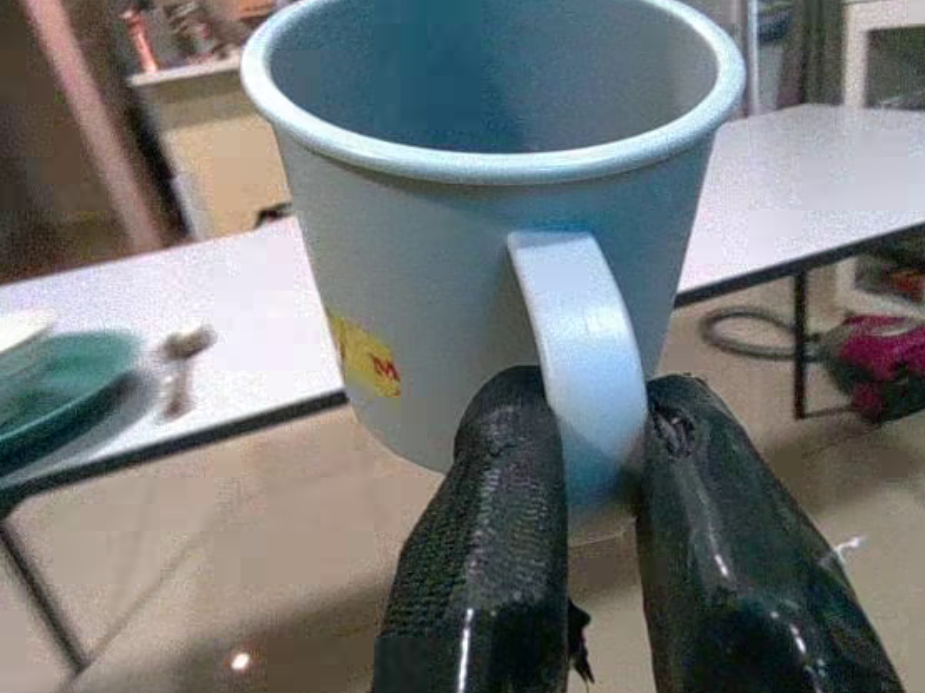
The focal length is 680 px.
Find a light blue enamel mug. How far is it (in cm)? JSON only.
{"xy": [495, 134], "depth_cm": 15.3}
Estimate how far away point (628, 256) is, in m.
0.102
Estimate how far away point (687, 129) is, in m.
0.093
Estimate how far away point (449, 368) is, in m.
0.111
